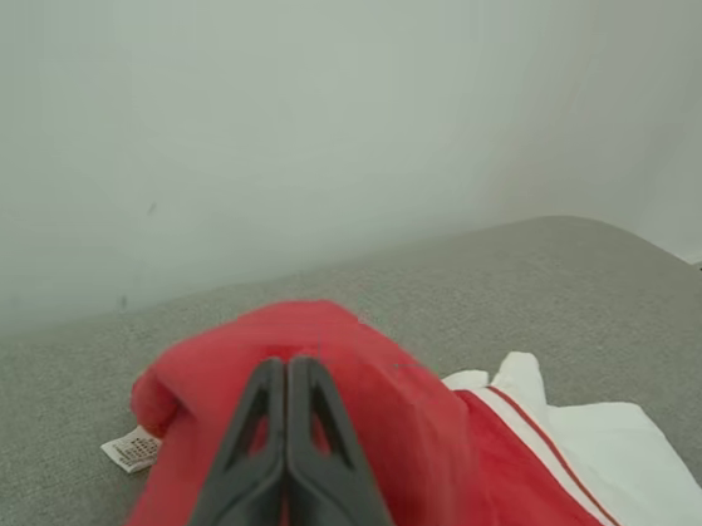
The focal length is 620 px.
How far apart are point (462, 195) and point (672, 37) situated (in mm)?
348

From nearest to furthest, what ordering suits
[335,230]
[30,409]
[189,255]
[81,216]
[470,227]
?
[30,409]
[81,216]
[189,255]
[335,230]
[470,227]

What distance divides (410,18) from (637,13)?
342mm

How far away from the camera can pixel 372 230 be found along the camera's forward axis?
0.649 m

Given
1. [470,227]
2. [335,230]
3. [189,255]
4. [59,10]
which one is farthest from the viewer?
[470,227]

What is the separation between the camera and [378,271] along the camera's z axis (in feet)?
1.615

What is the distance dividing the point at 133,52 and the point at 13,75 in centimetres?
8.1

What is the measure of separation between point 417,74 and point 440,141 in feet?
0.272

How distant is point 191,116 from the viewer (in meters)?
0.465

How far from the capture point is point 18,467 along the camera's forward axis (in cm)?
23.7

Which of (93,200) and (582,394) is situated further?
(93,200)

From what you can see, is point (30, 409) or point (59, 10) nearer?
point (30, 409)

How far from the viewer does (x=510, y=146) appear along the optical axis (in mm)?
725

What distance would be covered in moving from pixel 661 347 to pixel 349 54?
0.333 m

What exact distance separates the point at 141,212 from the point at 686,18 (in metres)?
0.709

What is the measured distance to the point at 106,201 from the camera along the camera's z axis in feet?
1.481

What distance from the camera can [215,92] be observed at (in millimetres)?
468

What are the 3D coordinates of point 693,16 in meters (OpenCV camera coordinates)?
(0.415, -0.299, 0.819)

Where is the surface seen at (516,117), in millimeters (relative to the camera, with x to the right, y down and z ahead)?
(176, -156, 706)

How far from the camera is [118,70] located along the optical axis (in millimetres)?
415

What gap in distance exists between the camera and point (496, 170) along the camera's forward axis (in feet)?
2.389

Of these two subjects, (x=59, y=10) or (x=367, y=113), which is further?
(x=367, y=113)

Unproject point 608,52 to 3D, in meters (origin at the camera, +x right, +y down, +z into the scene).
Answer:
(0.287, -0.237, 0.750)
